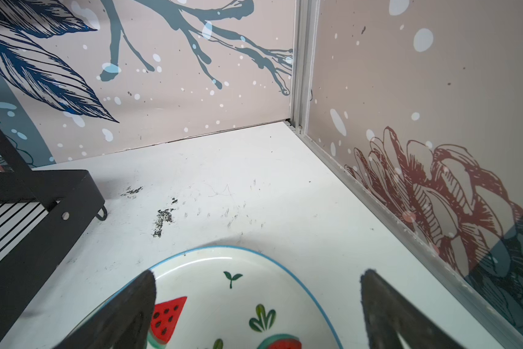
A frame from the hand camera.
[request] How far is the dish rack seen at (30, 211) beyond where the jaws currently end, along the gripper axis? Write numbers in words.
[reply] sixteen centimetres
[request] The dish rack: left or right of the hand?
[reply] left
